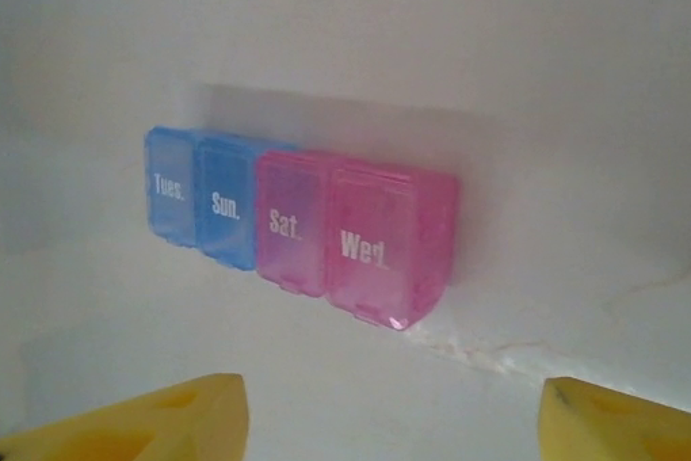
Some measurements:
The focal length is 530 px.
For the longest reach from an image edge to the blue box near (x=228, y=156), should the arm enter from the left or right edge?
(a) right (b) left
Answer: a
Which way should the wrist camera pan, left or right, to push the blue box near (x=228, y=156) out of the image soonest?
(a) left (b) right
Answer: b
